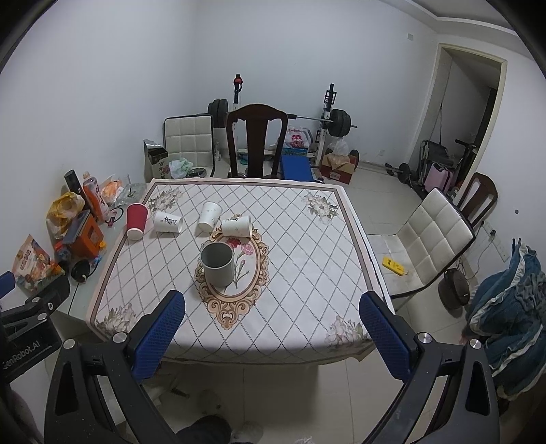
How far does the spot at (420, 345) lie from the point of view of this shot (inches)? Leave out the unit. 2.4
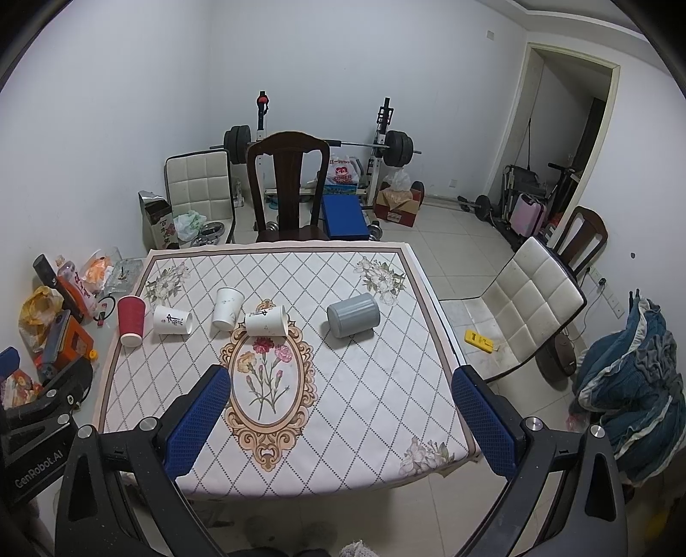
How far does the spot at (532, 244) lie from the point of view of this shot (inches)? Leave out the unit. 35.8
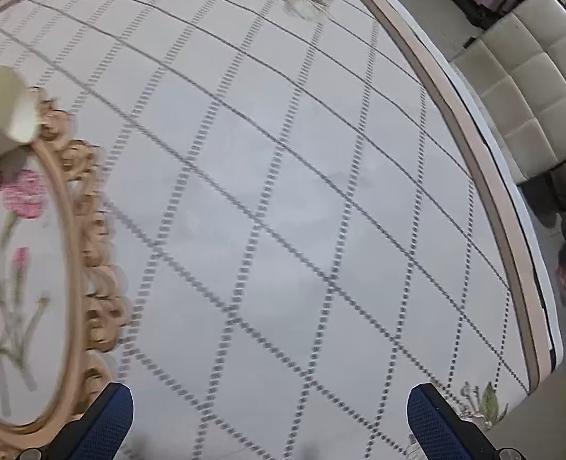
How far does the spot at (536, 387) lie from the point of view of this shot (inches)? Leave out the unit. 9.0
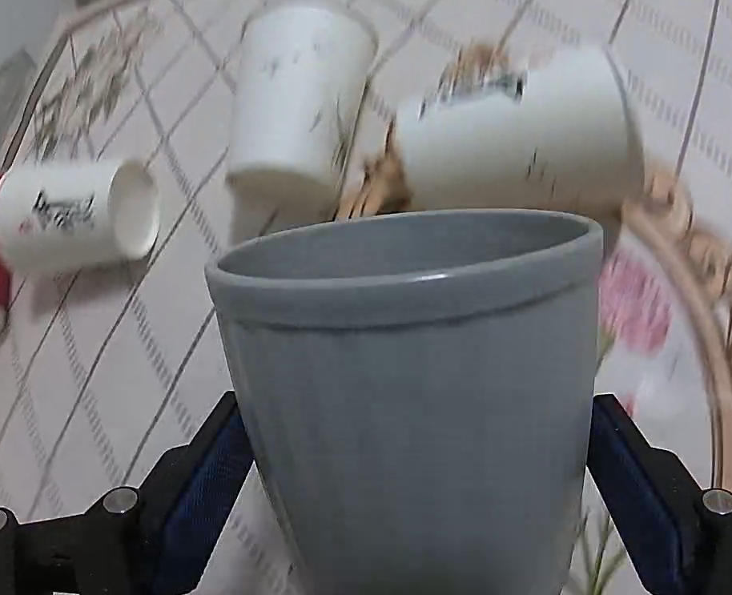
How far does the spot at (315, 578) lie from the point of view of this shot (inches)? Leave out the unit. 3.8
